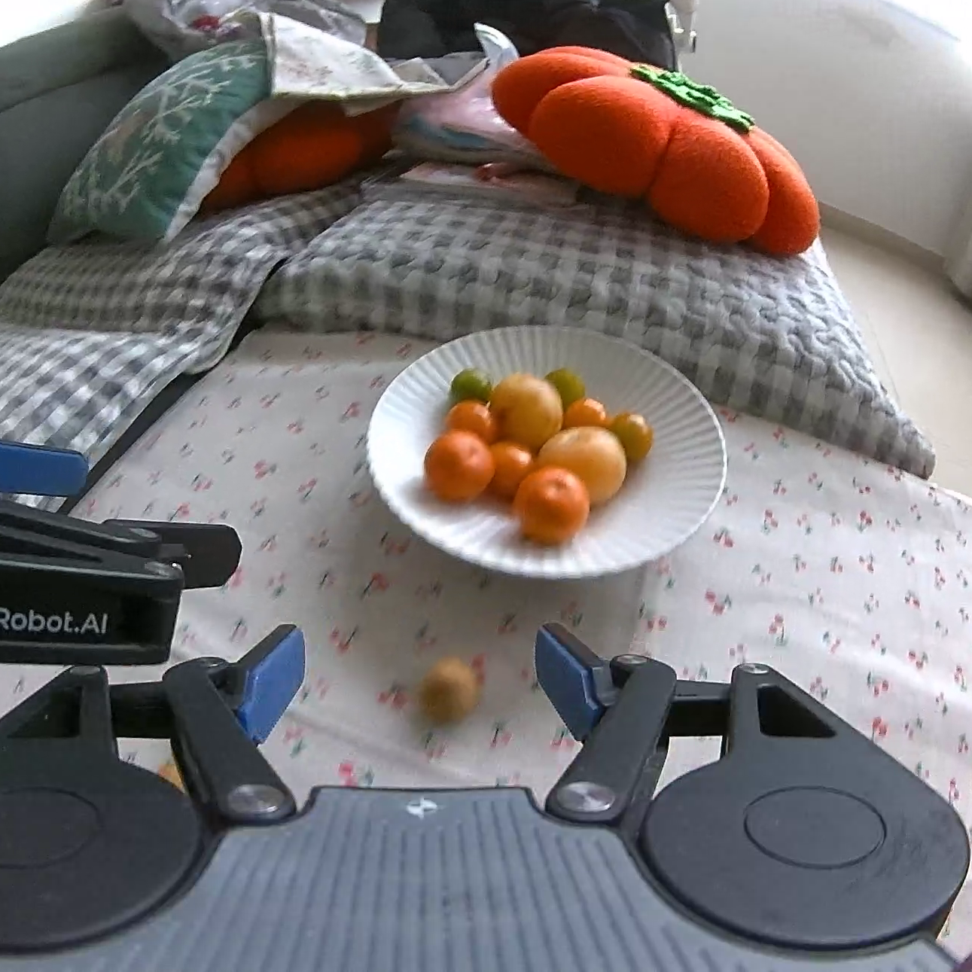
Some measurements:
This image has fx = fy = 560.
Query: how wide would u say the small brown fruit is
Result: I'd say 0.028 m.
